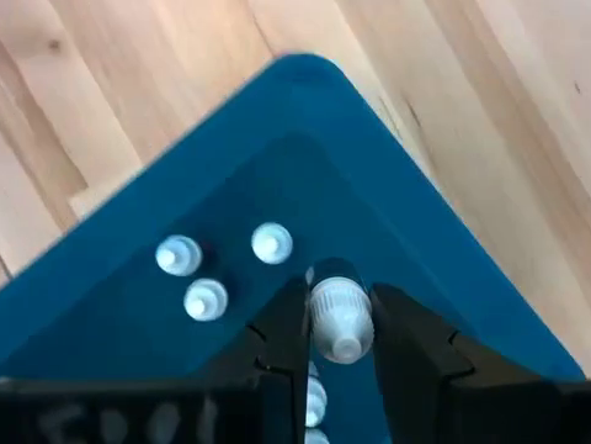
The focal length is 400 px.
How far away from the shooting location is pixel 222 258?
0.695 feet

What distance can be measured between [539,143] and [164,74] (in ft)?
0.681

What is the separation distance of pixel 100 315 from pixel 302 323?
0.563 ft

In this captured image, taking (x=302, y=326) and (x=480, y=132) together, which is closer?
(x=302, y=326)

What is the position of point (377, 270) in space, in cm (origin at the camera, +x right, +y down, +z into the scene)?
(4.4, 2.6, 21.4)

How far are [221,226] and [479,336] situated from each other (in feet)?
0.499

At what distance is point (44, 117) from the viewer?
210 mm

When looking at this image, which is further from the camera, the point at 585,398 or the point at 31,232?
the point at 31,232

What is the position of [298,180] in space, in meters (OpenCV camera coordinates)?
(0.002, -0.022, 0.213)

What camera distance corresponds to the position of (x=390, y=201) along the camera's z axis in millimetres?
212

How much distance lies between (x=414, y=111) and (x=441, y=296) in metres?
0.102

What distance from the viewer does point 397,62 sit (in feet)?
0.705

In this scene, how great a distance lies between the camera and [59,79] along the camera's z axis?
0.691 feet

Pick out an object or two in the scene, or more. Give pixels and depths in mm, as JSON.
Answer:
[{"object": "white cap", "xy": [339, 316], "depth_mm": 87}, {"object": "teal rectangular plastic tray", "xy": [451, 267], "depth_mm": 212}]

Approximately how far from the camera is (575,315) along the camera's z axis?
0.217 meters

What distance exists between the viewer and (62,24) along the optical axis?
0.691ft

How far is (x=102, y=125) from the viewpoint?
0.692ft
